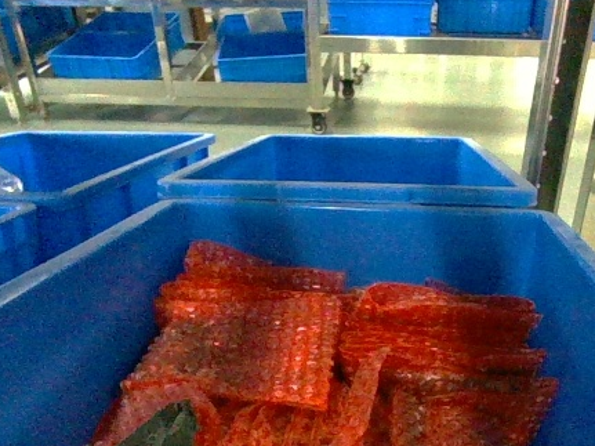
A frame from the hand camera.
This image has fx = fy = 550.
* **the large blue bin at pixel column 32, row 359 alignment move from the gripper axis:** Left 19.2 cm, then down 11.3 cm.
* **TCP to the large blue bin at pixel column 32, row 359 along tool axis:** 16.2 cm.
